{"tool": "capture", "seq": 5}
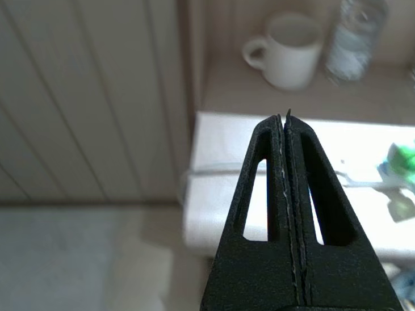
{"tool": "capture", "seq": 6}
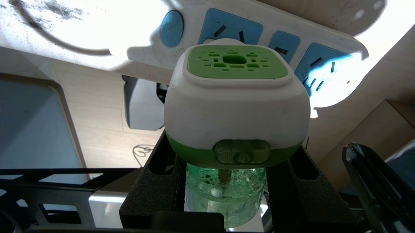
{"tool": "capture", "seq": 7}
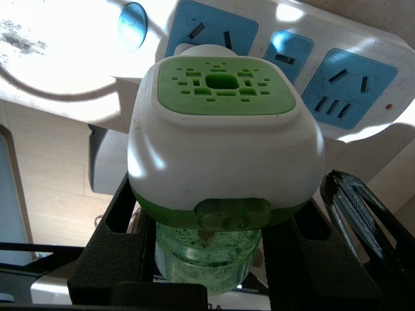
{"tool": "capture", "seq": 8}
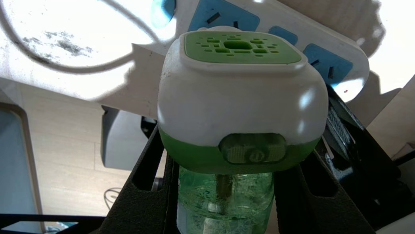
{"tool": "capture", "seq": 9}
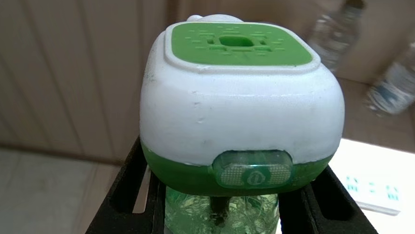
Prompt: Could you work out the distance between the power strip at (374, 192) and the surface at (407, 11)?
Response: approximately 12 in

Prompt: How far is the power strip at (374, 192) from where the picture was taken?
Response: approximately 19 in

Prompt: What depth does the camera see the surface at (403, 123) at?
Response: approximately 25 in

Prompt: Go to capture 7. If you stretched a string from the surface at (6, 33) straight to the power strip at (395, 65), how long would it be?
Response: approximately 8 in

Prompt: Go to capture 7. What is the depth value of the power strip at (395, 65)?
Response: approximately 6 in

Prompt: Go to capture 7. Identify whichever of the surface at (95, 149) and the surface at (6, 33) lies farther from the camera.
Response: the surface at (95, 149)

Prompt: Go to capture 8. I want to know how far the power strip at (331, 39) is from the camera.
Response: approximately 6 in

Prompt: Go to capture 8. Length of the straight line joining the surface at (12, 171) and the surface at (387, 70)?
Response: approximately 57 in

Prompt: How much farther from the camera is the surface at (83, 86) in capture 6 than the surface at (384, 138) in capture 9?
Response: 21 in

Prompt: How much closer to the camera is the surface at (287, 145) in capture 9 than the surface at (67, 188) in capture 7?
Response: 49 in

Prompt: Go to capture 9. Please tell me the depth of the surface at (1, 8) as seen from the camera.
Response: approximately 28 in

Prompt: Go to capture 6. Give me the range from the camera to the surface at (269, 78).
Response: approximately 3 in

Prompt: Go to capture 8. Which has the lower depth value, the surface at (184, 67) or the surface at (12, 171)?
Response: the surface at (184, 67)

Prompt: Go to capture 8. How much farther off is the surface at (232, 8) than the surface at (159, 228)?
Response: approximately 3 in

